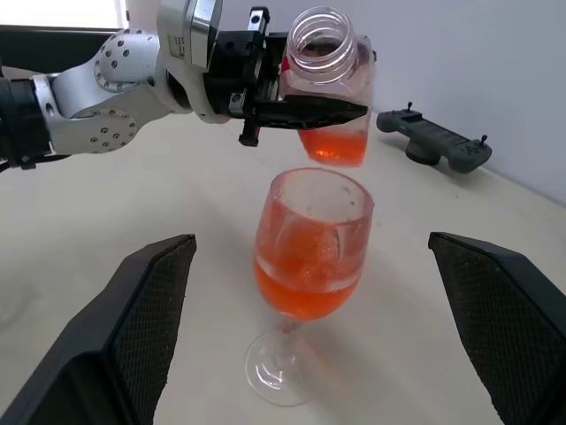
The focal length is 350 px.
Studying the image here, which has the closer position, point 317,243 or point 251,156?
point 317,243

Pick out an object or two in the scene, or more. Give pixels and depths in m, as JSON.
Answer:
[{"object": "drink", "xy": [309, 288], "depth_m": 0.202}]

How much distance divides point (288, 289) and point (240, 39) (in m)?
0.17

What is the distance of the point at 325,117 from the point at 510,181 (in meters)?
0.56

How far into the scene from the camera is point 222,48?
0.804 ft

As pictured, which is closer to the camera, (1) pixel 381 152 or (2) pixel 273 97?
(2) pixel 273 97

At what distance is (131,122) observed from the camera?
11.69 inches

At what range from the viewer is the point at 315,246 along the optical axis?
191mm

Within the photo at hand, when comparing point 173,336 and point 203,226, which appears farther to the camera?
point 203,226

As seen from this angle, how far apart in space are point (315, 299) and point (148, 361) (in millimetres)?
148

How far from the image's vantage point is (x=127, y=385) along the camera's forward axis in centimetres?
6.0

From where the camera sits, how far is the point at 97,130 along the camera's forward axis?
0.29 m

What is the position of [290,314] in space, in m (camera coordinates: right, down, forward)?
(0.008, 0.065, 0.218)

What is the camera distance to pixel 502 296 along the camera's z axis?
0.233ft

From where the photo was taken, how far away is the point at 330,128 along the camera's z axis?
25.0 cm

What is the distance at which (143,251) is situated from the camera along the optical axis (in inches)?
3.29

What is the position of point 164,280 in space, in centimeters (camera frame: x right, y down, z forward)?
(-2.6, 1.6, 7.8)

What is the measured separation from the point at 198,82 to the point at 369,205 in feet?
0.48
